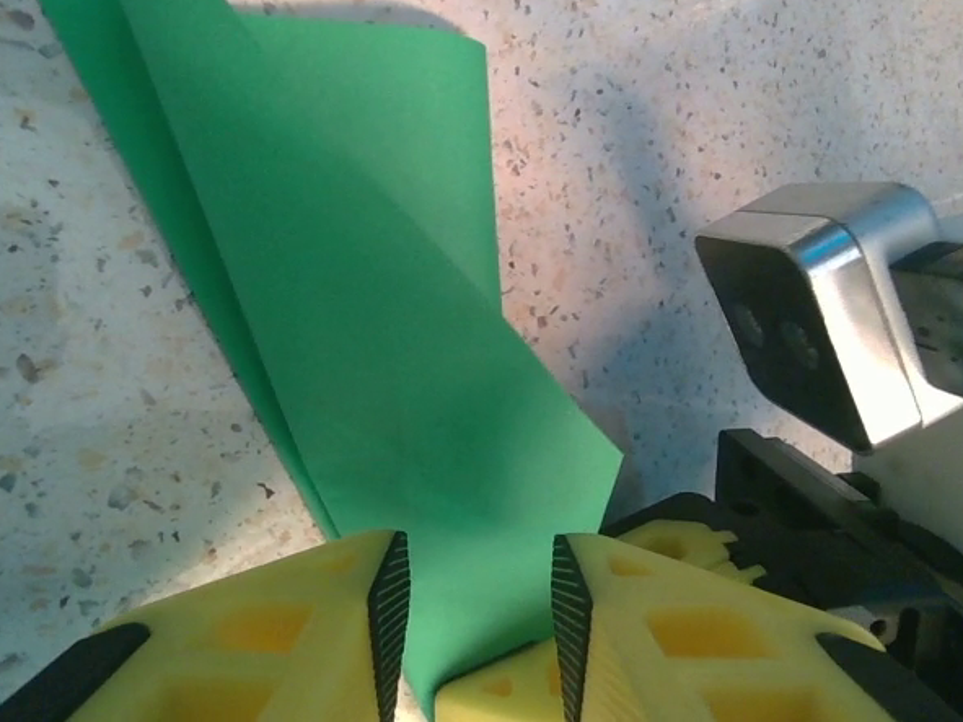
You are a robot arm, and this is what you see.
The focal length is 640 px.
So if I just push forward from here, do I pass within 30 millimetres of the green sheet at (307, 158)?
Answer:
no
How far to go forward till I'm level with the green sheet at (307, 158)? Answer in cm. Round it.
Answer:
4 centimetres in the pointing direction.
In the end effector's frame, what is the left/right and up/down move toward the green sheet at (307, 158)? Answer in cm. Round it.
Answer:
You'd move 3 centimetres left and 5 centimetres up.
